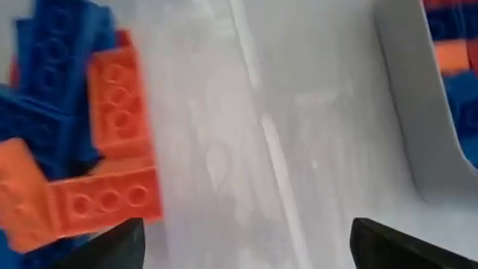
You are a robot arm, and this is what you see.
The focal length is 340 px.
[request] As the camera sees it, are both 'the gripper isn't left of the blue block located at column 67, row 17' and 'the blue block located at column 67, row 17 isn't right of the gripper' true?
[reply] yes
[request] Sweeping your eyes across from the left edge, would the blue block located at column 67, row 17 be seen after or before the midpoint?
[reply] before
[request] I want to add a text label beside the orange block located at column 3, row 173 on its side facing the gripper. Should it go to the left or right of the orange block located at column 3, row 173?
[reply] right
